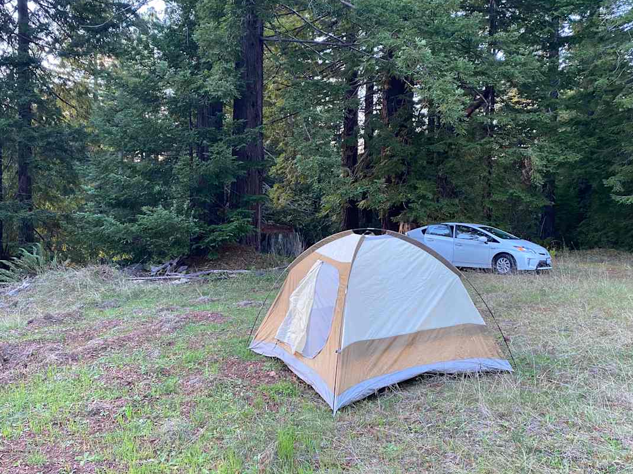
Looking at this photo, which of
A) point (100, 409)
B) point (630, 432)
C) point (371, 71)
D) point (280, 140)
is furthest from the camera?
point (280, 140)

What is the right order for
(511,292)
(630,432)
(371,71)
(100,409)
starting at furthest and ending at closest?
(371,71) > (511,292) > (100,409) > (630,432)

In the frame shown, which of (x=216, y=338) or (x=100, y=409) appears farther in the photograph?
(x=216, y=338)

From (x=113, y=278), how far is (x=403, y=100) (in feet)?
31.8

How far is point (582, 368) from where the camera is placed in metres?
4.24

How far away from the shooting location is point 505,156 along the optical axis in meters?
11.4

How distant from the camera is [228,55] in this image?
9.11 m

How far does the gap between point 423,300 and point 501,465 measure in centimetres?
187

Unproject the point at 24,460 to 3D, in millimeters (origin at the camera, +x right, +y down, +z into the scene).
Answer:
(-2076, 1585, 3059)

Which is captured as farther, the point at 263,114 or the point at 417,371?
the point at 263,114

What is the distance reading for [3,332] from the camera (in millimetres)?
6114

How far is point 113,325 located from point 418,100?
1023 centimetres

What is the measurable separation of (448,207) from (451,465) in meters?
10.3

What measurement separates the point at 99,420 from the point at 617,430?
4.04 metres

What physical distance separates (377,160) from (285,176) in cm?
374

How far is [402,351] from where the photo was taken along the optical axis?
4.25 m

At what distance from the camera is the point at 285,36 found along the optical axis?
37.9ft

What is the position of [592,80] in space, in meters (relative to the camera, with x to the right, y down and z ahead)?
(8.23, -4.67, 12.47)

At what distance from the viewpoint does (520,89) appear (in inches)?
466

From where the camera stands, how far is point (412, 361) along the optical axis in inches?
168

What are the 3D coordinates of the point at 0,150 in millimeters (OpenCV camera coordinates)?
(-9615, -2648, 12989)

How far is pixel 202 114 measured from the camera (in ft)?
34.1

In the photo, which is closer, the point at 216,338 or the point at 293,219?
the point at 216,338
